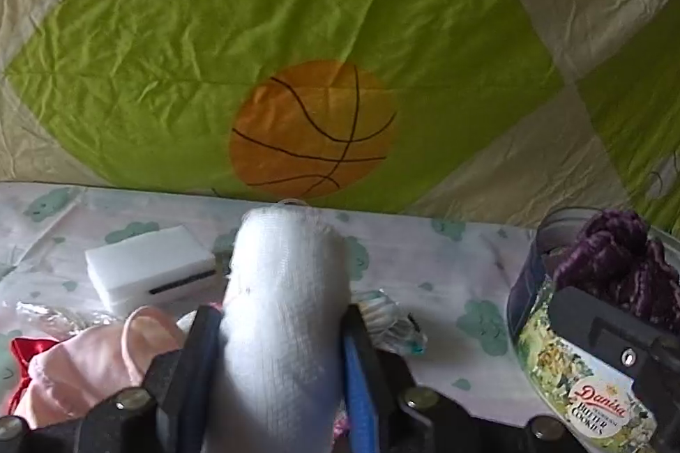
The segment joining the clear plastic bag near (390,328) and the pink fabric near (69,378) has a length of 18.2 centimeters.
